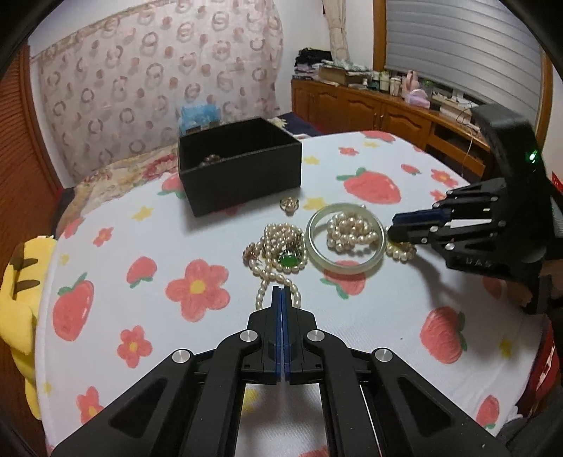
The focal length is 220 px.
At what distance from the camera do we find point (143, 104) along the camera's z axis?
1318mm

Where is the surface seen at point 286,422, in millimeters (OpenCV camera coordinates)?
(3, 110, 95)

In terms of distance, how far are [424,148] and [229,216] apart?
1325 mm

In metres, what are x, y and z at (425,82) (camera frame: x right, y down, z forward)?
(1.038, -1.130, 0.973)

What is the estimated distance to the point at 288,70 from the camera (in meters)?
1.734

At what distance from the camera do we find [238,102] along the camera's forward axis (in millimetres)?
1740

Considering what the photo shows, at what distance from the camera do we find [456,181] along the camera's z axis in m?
0.274

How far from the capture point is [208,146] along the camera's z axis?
0.921 ft

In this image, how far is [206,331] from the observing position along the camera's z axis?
13.8 cm

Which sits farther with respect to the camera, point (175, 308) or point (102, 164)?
point (102, 164)

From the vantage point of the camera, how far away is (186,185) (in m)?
0.188

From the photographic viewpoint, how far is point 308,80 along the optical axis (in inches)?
64.86

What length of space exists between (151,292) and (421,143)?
1.432m

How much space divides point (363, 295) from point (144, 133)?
2116mm

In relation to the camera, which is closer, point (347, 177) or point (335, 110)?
point (347, 177)

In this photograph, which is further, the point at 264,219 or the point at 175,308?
the point at 264,219

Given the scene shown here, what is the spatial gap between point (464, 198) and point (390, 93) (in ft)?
5.739
